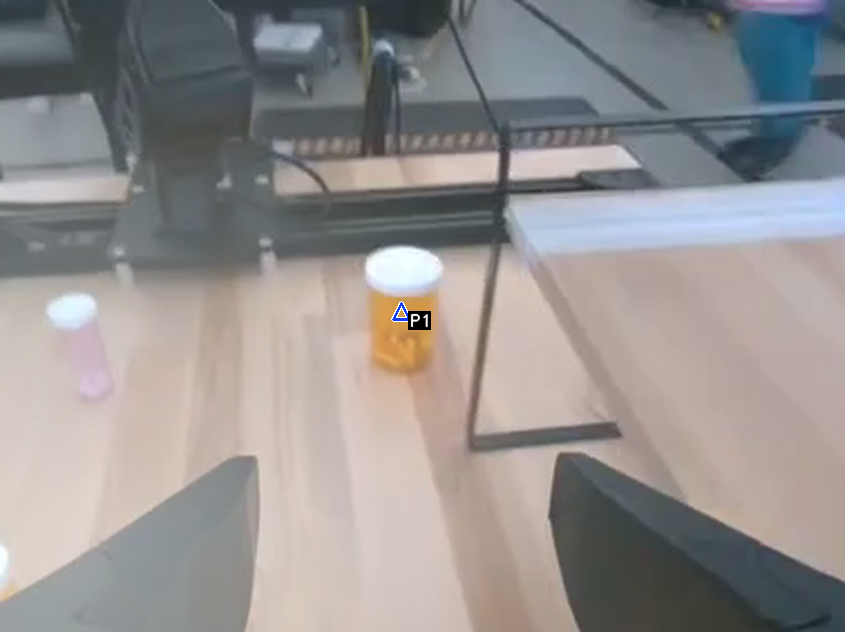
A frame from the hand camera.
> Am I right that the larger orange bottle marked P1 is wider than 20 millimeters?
yes
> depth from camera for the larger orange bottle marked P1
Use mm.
426
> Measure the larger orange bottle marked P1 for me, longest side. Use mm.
77
